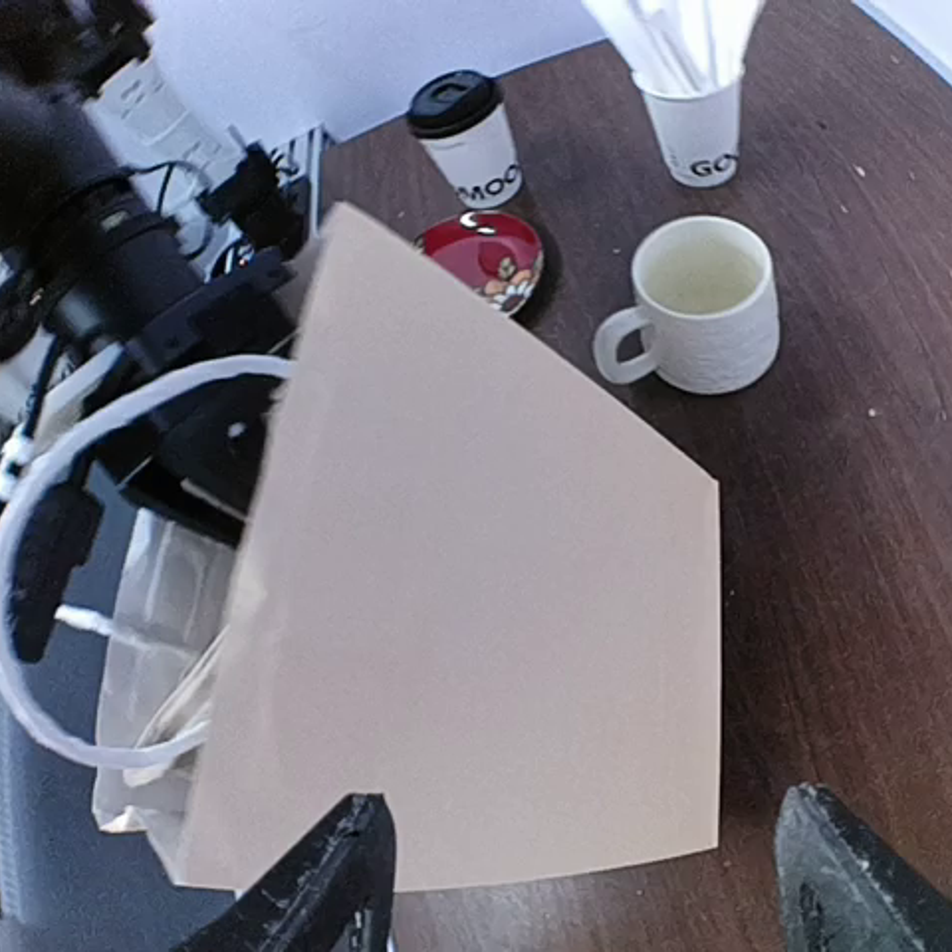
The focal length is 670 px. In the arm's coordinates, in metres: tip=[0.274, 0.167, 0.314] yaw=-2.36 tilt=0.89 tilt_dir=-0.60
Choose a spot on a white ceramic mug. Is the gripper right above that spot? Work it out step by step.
White ceramic mug: pixel (709, 326)
Where the gripper would land: (702, 786)
Error right in the image ≈ 0.029 m
Error up in the image ≈ 0.263 m
Image right, in the arm's axes = (cos(yaw), sin(yaw)) = (cos(-2.36), sin(-2.36)) = (-0.710, -0.704)
Image up, in the arm's axes = (-sin(yaw), cos(yaw)) = (0.704, -0.710)
Move = error right × image right + error up × image up = 0.029 × (-0.710, -0.704) + 0.263 × (0.704, -0.710) = (0.165, -0.207) m
New position = tip + move = (0.274, 0.167) + (0.165, -0.207) = (0.439, -0.040) m
Length of the move = √(0.165² + (-0.207)²) = 0.265 m
Lined up (within 0.02 m)? 0.265 ≥ 0.02, so no
